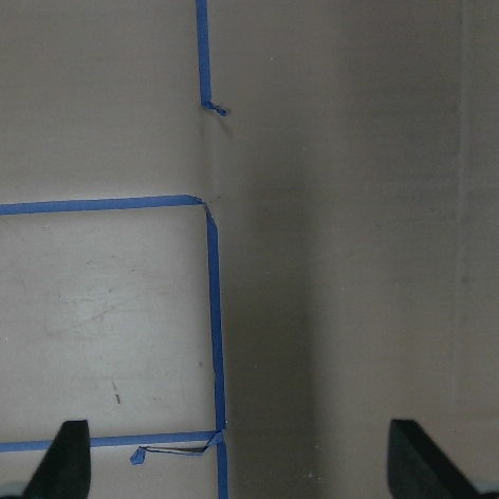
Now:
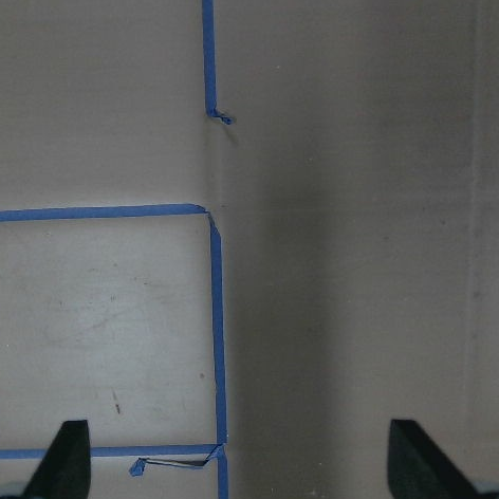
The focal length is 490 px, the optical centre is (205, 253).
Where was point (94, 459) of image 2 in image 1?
[95, 450]
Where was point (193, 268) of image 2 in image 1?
[191, 258]
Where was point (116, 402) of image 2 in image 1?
[116, 392]
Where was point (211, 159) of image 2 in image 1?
[207, 150]
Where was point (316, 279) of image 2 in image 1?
[311, 267]
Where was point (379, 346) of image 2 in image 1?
[371, 331]
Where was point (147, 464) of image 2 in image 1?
[147, 452]
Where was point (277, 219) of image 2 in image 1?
[272, 209]
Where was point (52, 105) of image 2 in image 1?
[47, 98]
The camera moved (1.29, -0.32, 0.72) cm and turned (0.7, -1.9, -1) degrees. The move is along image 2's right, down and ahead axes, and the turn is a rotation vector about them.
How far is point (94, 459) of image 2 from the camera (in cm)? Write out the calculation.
Same point in image 1: (95, 450)
Lens distortion: small
With the camera's turn undone = (95, 450) rotated by (-0.7, 1.9, 1) degrees = (108, 454)
Shift in x = 108 - 94 = 14 px
Pixels from centre = 108 - 205 = -97 px
Depth = (focal length * move right - pixels from centre * move ahead) / shift = (490 * 1.29 - (-97) * 0.72) / 14 = (632.1 - (-69.84)) / 14 = 701.94 / 14 = 50.1 cm
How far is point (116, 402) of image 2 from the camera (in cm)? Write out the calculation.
Same point in image 1: (116, 392)
Lens distortion: small
With the camera's turn undone = (116, 392) rotated by (-0.7, 1.9, 1) degrees = (130, 396)
Shift in x = 130 - 116 = 14 px
Pixels from centre = 130 - 205 = -75 px
Depth = (focal length * move right - pixels from centre * move ahead) / shift = (490 * 1.29 - (-75) * 0.72) / 14 = (632.1 - (-54)) / 14 = 686.1 / 14 = 49.0 cm
